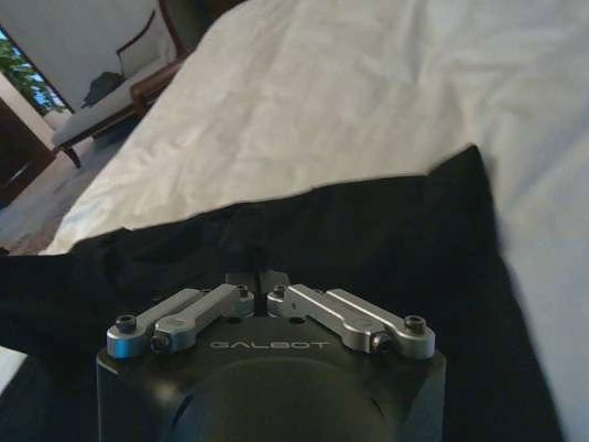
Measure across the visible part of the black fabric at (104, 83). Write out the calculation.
True span: about 42.3 cm
Edges: (84, 99), (118, 74)
Span in the image = sqrt((118 - 84)^2 + (99 - 74)^2) = 42 px
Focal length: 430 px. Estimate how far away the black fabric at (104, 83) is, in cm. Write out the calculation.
Distance = focal length * true span / span in the image = 430 * 42.3 / 42 = 433.1 cm
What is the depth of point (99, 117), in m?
3.702
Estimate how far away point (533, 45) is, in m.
0.423
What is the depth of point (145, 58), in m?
3.972
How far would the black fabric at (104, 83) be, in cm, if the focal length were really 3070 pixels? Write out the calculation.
Distance = focal length * true span / span in the image = 3070 * 42.3 / 42 = 3091.9 cm
